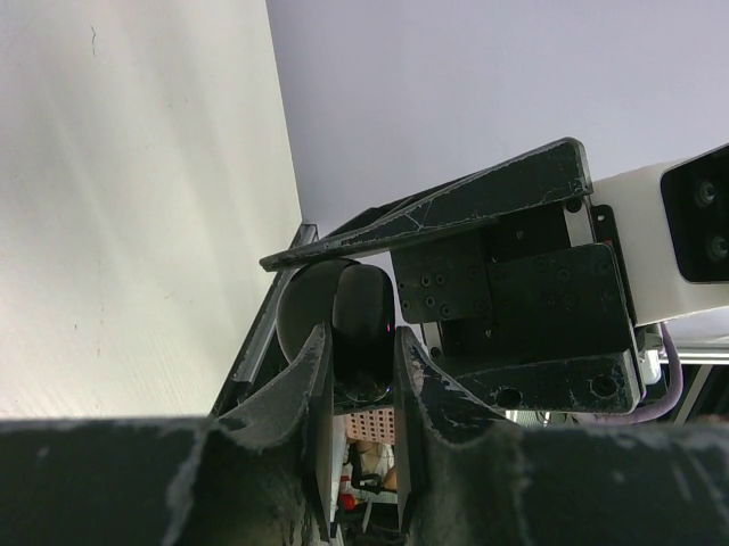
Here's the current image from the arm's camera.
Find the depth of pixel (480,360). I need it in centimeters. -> 17.4 cm
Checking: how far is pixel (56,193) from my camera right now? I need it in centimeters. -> 23.7 cm
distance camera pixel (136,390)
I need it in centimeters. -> 30.3 cm
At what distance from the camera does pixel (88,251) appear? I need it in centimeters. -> 26.0 cm
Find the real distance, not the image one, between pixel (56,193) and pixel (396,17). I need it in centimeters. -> 53.4 cm
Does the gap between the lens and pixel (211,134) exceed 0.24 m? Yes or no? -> yes
